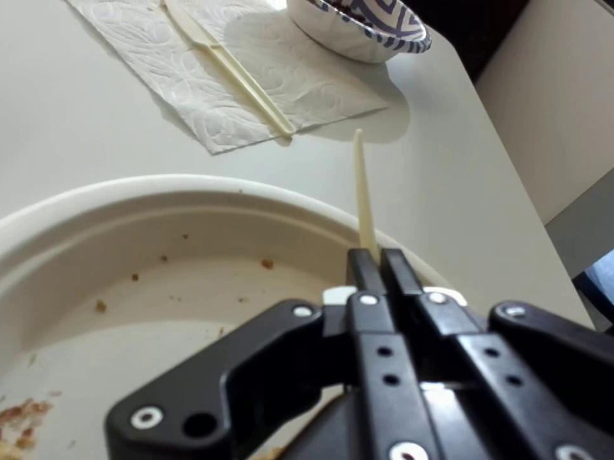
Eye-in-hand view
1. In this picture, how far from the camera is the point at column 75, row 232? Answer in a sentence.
It's 5.8 inches away.
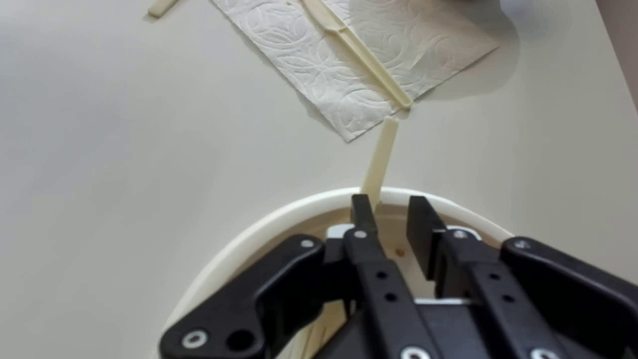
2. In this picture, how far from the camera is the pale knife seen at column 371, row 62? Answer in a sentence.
It's 10.7 inches away.
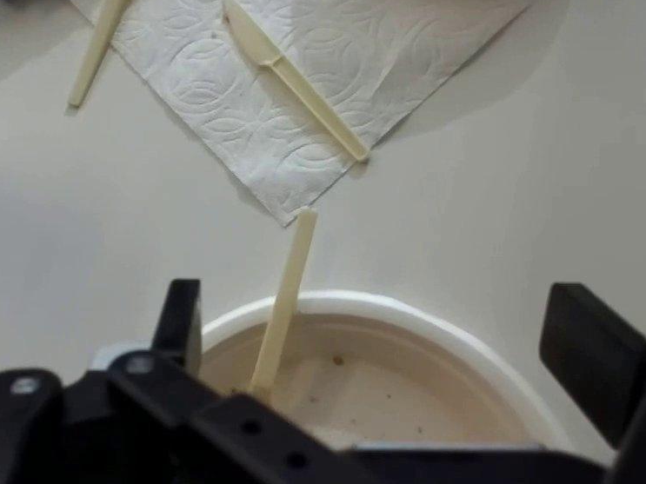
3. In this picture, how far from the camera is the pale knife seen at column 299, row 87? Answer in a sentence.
It's 14.3 inches away.
